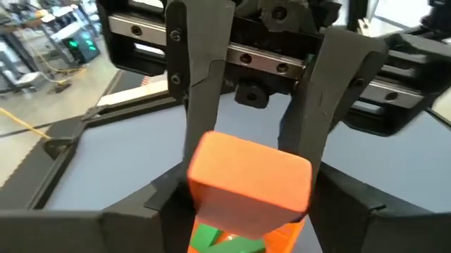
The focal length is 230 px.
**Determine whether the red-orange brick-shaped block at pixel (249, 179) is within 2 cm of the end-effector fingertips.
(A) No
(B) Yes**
A

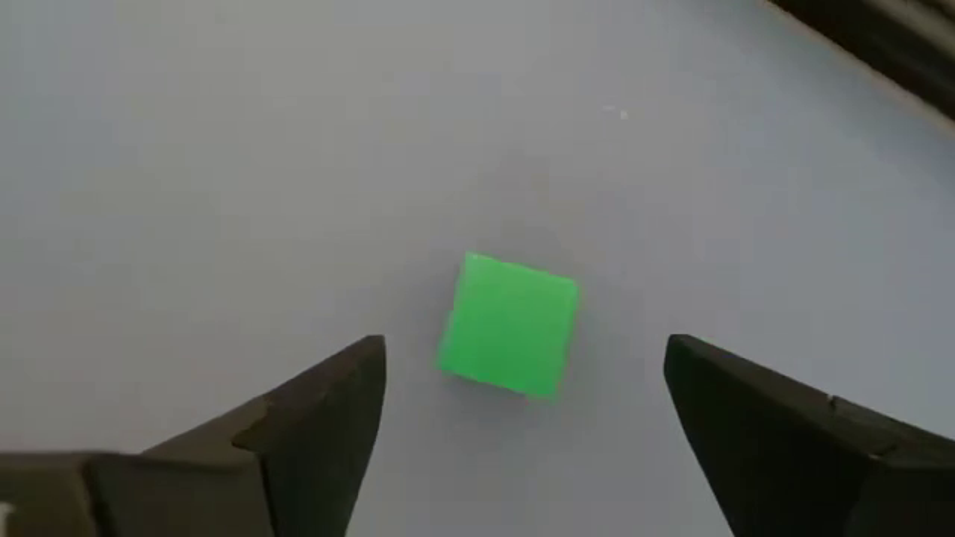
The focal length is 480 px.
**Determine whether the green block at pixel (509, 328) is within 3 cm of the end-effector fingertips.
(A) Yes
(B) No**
A

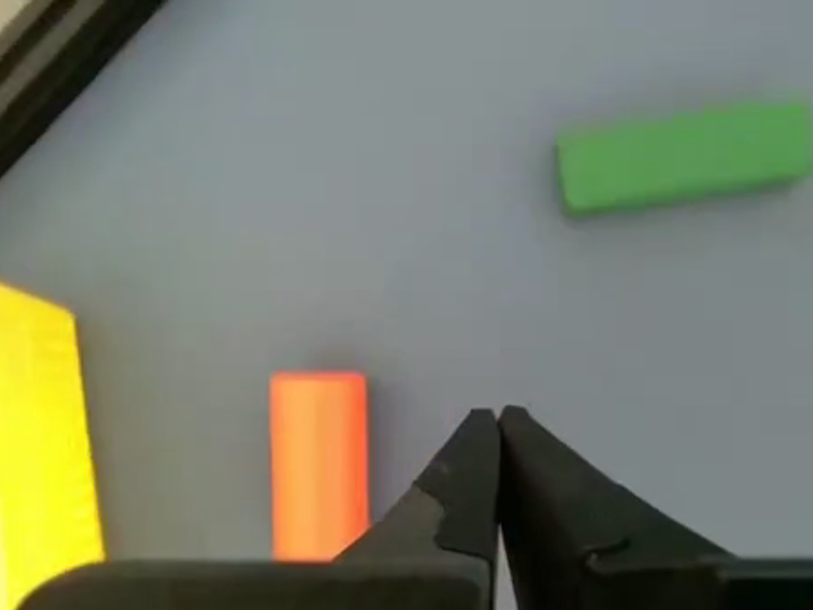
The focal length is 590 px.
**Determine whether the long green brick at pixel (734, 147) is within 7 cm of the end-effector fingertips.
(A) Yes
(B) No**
B

